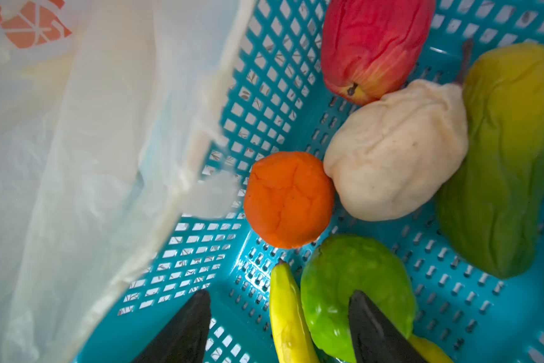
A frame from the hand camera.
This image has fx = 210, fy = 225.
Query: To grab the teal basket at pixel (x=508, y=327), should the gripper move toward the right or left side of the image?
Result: right
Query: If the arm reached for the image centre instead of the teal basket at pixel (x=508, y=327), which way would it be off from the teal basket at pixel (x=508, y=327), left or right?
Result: left
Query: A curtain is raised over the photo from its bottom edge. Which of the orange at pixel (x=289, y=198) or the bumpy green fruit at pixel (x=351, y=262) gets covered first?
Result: the bumpy green fruit
